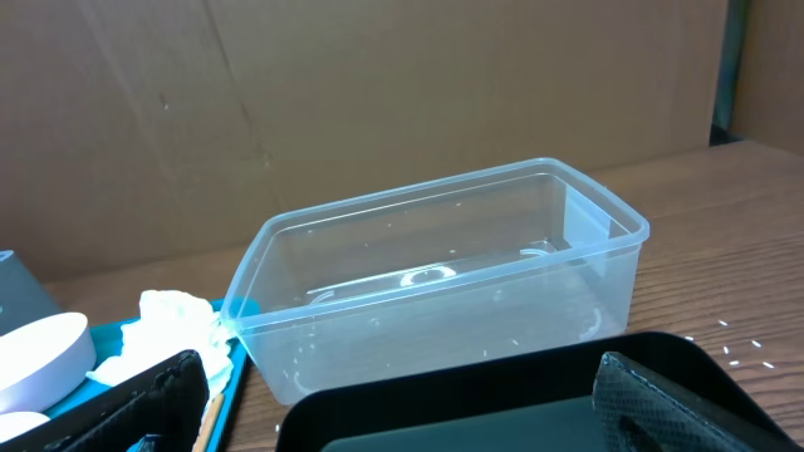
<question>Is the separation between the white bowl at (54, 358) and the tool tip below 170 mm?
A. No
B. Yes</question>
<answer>A.</answer>
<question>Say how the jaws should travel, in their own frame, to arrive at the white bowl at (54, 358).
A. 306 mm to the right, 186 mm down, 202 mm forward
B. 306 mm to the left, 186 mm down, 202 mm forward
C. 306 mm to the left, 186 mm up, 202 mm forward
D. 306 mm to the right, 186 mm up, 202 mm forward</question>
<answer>B.</answer>
